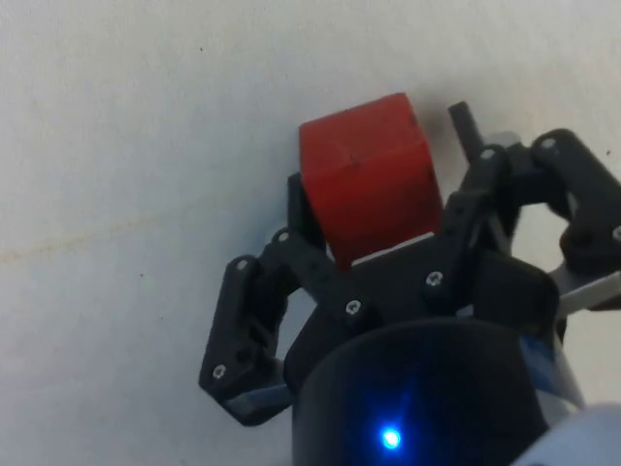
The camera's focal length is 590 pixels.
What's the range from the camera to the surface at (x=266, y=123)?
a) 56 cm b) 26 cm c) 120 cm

b

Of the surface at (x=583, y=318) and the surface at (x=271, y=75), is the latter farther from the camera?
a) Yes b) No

b

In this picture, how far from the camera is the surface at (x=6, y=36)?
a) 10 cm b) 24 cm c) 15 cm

b

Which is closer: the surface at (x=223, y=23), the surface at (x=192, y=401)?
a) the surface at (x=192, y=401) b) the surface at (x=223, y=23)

b

